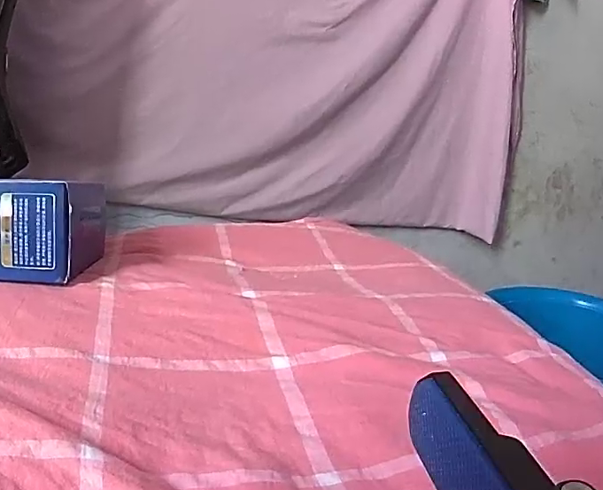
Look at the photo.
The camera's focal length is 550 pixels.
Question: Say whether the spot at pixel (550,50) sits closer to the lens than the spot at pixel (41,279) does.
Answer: no

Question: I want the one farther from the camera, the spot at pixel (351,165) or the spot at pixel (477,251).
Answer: As for the spot at pixel (351,165) and the spot at pixel (477,251), the farther away is the spot at pixel (477,251).

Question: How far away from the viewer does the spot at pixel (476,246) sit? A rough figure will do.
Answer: The camera sees the spot at pixel (476,246) at a depth of 5 ft.

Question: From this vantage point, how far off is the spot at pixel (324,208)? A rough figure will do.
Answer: From the viewpoint of this photo, the spot at pixel (324,208) is 4 ft away.

